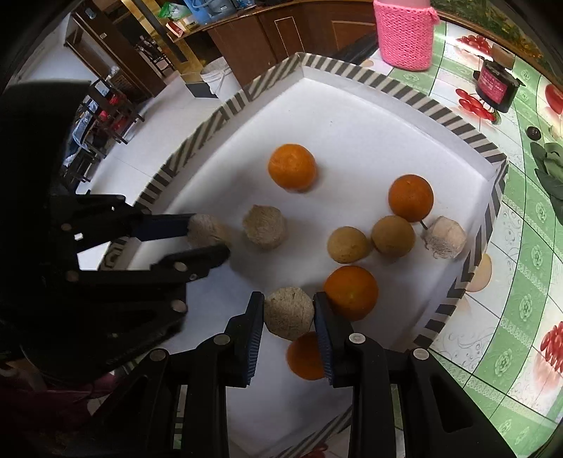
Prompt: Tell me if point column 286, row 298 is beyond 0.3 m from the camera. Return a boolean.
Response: false

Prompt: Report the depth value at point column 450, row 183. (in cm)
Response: Somewhere near 13.1 cm.

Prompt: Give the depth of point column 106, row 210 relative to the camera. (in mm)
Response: Depth: 111 mm.

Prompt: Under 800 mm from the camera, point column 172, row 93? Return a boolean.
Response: false

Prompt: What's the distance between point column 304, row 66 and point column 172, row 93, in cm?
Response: Roughly 289.7 cm.

